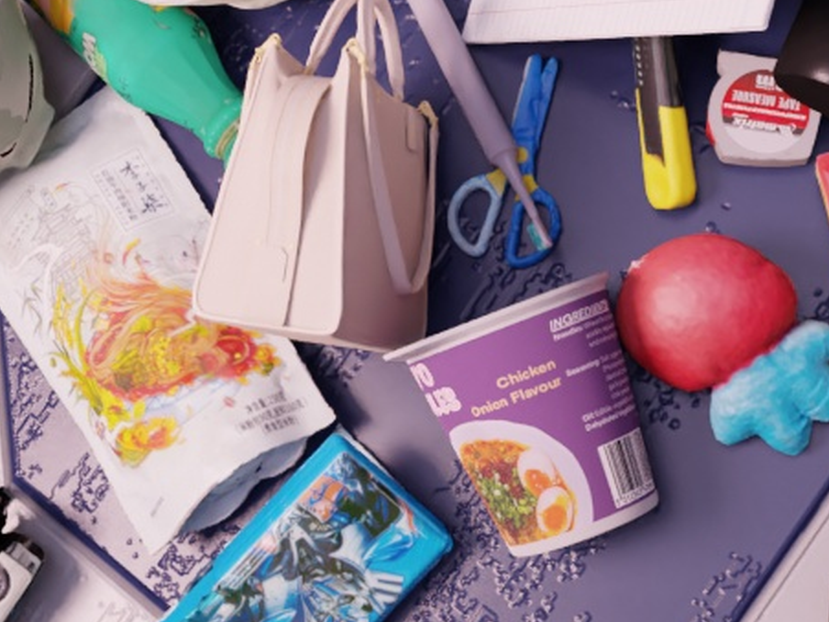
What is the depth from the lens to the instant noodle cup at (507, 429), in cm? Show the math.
Edge pixels: (496, 312), (586, 541)
True size across the line of sight ≈ 13.0 cm
Size in pixels = √((586 - 496)² + (541 - 312)²) = 246 px
Focal length ≈ 1680 px
Depth = focal length · true size / size in pixels = 1680 · 13.0 / 246 = 88.8 cm
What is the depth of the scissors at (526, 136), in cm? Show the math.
Edge pixels: (561, 62), (458, 248)
True size across the line of sight ≈ 12.3 cm
Size in pixels = √((561 - 458)² + (248 - 62)²) = 213 px
Depth = focal length · true size / size in pixels = 1680 · 12.3 / 213 = 97.0 cm
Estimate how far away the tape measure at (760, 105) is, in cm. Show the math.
Edge pixels: (763, 57), (764, 167)
True size across the line of sight ≈ 6.1 cm
Size in pixels = √((764 - 763)² + (167 - 57)²) = 110 px
Depth = focal length · true size / size in pixels = 1680 · 6.1 / 110 = 93.2 cm
